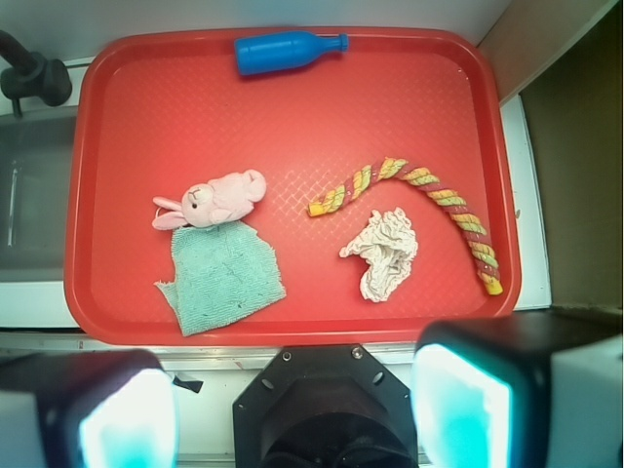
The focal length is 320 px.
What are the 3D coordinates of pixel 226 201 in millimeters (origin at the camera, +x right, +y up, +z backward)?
(-55, 30, -254)

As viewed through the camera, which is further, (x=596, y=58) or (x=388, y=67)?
(x=388, y=67)

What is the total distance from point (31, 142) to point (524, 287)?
49.9cm

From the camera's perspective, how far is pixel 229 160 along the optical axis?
294 mm

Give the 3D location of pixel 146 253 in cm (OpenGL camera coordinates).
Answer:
(-13.2, -1.3, -28.2)

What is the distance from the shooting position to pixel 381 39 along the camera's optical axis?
305mm

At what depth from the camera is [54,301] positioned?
0.918 feet

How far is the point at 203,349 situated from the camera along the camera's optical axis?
0.268 meters

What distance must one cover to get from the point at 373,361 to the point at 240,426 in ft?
0.391

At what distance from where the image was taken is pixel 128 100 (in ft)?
0.980

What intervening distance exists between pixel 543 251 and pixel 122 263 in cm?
39.9

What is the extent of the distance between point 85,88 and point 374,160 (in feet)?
0.919

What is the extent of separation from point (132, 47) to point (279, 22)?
5.66 inches

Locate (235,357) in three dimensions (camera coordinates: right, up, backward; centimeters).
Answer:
(-5.1, -10.0, -26.9)

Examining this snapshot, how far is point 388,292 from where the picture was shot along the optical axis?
0.894ft

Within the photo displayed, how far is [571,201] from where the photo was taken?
0.892 ft

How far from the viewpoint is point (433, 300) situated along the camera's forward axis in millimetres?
283

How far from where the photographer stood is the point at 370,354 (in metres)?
0.258

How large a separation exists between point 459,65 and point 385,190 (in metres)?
0.156
